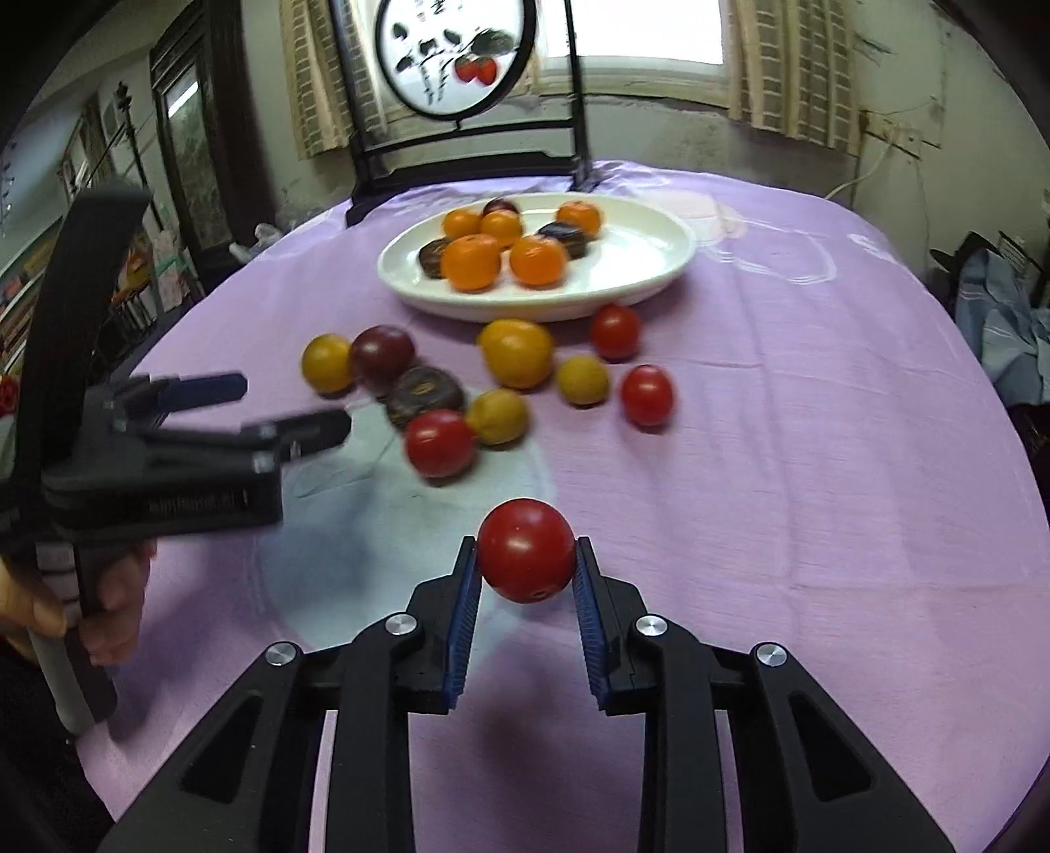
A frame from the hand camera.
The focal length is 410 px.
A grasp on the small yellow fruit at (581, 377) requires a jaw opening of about 1 in.
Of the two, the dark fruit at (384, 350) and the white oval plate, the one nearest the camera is the dark fruit.
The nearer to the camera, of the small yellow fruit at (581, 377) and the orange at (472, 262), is the small yellow fruit.
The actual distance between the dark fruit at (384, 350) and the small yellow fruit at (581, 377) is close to 4 in.
